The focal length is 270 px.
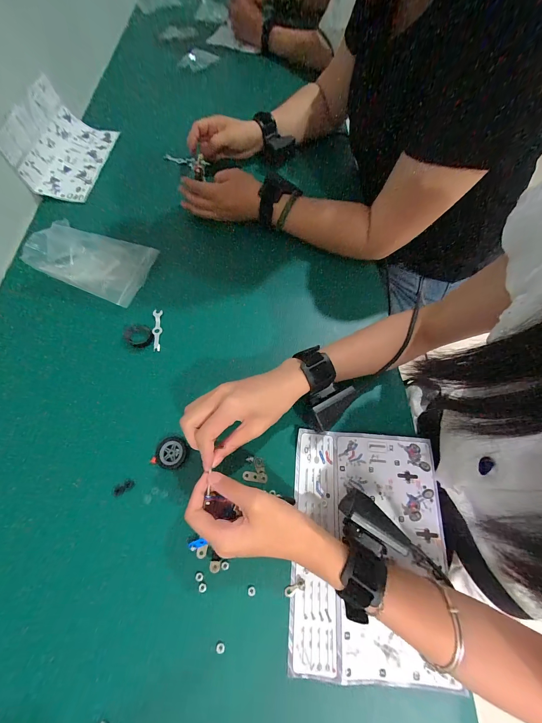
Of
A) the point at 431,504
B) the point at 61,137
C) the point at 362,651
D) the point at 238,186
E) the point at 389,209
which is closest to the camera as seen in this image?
the point at 362,651

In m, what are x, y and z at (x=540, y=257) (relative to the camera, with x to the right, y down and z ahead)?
(0.183, -0.071, 0.183)

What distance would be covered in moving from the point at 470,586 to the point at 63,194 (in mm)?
876

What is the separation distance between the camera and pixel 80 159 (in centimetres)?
55.7

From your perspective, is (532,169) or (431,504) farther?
(532,169)

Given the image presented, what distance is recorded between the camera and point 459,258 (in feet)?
1.796

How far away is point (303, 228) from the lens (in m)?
0.458

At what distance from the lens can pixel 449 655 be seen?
0.724 ft

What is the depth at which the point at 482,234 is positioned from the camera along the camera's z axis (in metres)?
0.510

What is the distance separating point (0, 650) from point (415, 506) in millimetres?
471

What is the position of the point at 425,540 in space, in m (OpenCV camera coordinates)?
(0.172, 0.200, 0.301)

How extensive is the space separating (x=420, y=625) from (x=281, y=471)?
17.7 centimetres

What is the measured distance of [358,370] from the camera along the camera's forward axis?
34.4 cm

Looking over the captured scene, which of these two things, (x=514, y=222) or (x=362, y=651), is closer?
(x=514, y=222)

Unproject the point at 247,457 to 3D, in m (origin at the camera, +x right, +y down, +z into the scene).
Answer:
(-0.029, 0.118, 0.330)

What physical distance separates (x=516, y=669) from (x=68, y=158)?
94.7cm

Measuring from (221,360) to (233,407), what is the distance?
15.26 inches

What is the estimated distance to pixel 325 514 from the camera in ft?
1.000

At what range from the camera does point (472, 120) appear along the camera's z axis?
39.7 cm

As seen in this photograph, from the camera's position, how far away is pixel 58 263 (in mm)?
402

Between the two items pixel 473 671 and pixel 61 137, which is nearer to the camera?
pixel 473 671

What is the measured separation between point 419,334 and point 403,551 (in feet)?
0.781

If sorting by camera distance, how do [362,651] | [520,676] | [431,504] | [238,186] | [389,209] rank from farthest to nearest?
[238,186] > [389,209] > [431,504] > [362,651] > [520,676]
